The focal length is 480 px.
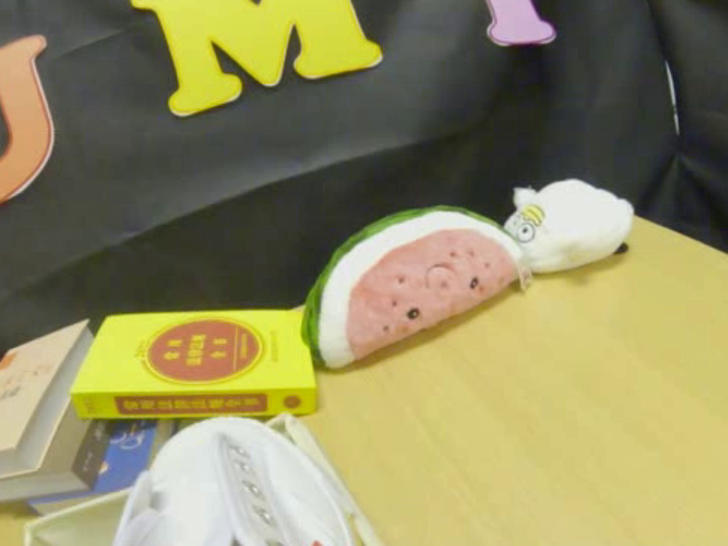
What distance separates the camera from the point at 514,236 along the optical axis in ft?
2.204

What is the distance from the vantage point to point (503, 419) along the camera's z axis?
41.8cm

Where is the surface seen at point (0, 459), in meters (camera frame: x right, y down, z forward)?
(-0.372, 0.190, 0.349)

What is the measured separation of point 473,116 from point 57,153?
2.293 ft

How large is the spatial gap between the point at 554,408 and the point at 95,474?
0.469 meters

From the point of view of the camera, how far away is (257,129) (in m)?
0.720

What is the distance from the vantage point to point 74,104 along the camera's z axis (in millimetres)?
600

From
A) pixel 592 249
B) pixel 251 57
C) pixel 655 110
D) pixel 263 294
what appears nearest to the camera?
pixel 592 249

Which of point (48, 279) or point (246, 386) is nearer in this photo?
point (246, 386)

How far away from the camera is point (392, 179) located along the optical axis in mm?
822

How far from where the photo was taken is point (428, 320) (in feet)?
1.839

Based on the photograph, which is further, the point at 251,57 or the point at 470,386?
the point at 251,57

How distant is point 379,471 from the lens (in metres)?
0.384

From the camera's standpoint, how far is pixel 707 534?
0.236 metres

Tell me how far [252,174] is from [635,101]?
870mm

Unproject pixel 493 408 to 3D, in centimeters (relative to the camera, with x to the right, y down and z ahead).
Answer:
(12.5, 14.6, 43.6)

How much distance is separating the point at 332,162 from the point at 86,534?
693 millimetres
